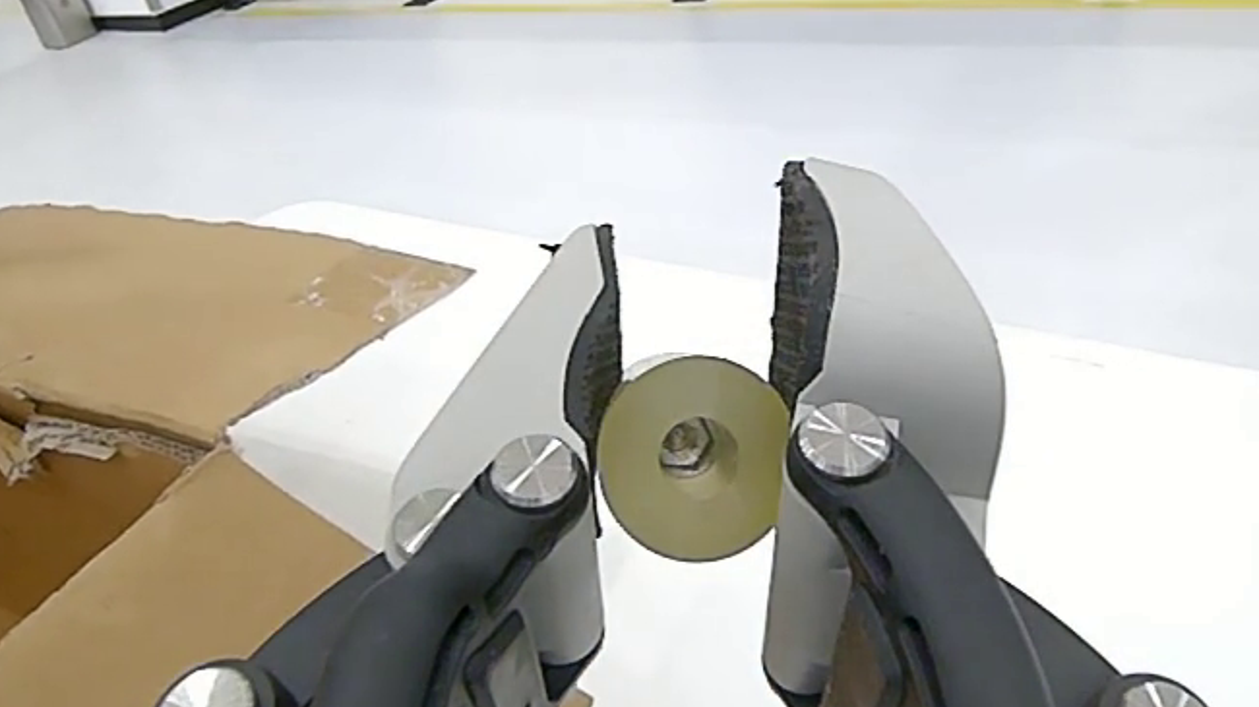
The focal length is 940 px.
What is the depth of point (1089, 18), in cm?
251.2
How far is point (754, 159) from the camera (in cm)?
215.5
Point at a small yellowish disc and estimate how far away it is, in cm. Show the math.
Location: (686, 481)
Edges: (679, 559), (701, 355)
Size in the image = sqrt((701 - 679)^2 + (559 - 355)^2) = 205 px
Real size ≈ 2.5 cm
Depth = focal length * real size / size in the image = 940 * 2.5 / 205 = 11.5 cm
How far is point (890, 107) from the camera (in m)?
2.264
